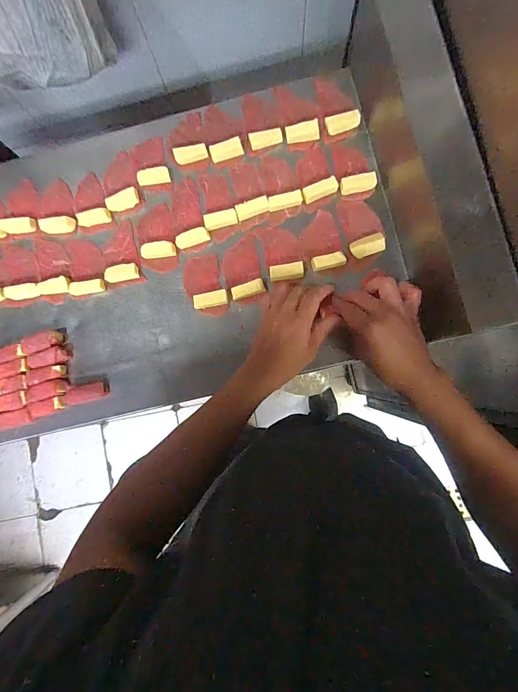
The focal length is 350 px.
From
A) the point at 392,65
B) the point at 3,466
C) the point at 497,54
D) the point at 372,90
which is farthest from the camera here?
the point at 3,466

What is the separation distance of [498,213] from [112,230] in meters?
0.498

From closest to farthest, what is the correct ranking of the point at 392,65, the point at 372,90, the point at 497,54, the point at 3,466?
the point at 497,54
the point at 392,65
the point at 372,90
the point at 3,466

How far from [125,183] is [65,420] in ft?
1.206

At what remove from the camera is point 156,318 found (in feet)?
1.686

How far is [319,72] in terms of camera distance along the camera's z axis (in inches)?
29.37

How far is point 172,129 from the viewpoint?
1.795 ft

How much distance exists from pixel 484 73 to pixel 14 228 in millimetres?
628

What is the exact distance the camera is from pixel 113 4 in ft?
2.021

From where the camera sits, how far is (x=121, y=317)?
51.8 cm

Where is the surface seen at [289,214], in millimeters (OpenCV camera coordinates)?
(44, -193, 517)

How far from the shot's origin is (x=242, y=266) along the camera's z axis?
1.691 ft

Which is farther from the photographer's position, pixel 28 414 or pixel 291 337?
pixel 28 414

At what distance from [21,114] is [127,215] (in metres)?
0.503

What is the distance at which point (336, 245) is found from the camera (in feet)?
1.653

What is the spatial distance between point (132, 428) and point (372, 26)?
1.405 meters

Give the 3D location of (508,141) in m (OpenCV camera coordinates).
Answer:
(0.236, -0.194, 0.332)

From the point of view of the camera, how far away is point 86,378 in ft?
1.665

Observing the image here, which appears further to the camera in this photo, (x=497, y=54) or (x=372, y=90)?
(x=372, y=90)

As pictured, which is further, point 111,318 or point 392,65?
point 111,318

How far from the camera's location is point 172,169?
53.1cm

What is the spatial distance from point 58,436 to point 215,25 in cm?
144.2

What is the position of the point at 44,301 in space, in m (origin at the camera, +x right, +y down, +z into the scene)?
(-0.328, -0.069, 0.538)
